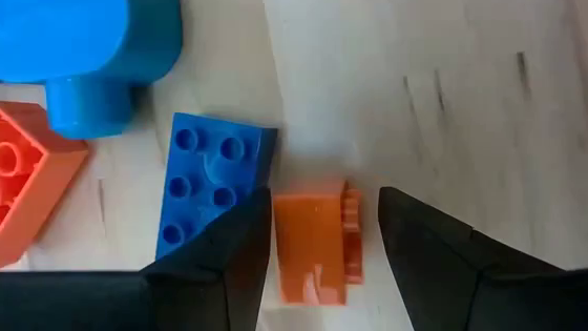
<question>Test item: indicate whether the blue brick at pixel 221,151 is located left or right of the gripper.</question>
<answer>left</answer>
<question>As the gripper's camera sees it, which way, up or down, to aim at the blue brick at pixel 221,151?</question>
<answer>up</answer>
